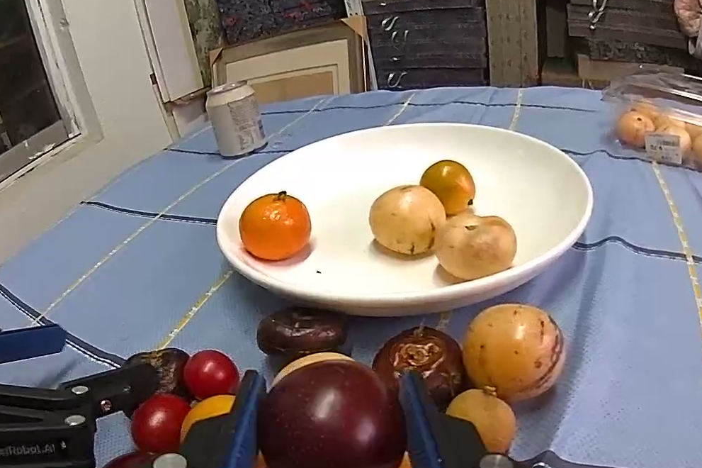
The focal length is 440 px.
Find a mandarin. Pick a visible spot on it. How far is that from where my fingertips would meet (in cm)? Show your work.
Where the fingertips would meet: at (334, 395), depth ≈ 12.9 cm
Mandarin: at (276, 225), depth ≈ 27.1 cm
Forward = object depth - fingertip depth = 27.1 - 12.9 = 14.2 cm
Right of the fingertips ≈ -3.5 cm
Down from the fingertips ≈ -6.7 cm
Distance = √(forward² + right² + down²) = √(14.2² + (-3.5)² + (-6.7)²) = 16.1 cm
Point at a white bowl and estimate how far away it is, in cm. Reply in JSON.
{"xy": [551, 163], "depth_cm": 29.4}
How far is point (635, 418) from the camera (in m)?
0.150
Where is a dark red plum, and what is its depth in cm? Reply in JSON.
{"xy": [333, 430], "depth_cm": 9.9}
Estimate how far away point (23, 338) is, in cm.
21.1
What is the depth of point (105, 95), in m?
1.283
